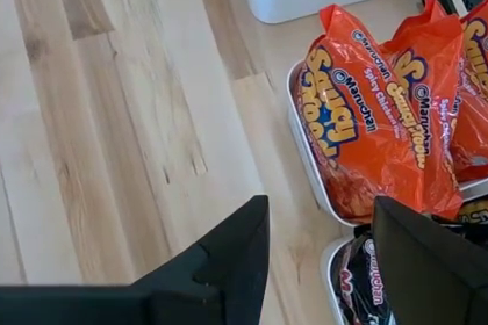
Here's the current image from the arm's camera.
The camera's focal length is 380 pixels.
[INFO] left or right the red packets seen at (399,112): Right.
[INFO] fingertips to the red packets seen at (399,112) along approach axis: 0.126 m.
